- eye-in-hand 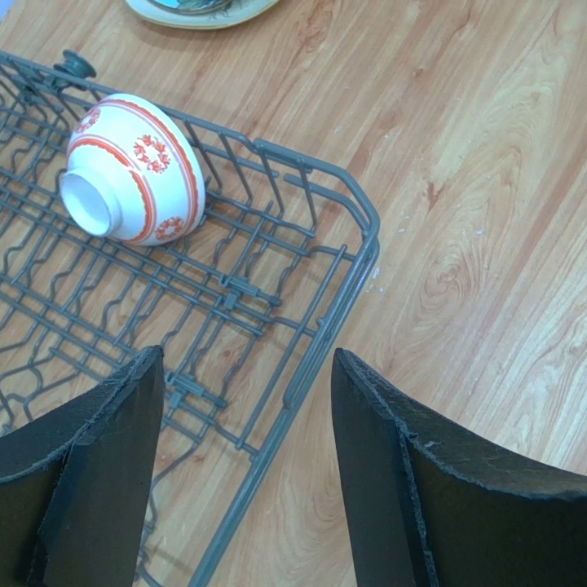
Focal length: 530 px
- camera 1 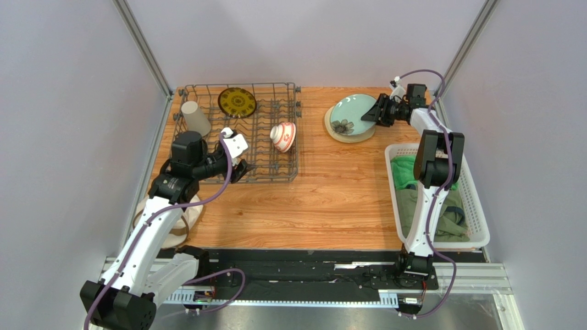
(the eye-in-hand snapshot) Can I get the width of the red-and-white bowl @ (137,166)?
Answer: 9.6 cm
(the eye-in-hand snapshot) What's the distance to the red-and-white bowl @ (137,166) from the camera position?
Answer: 34.4 cm
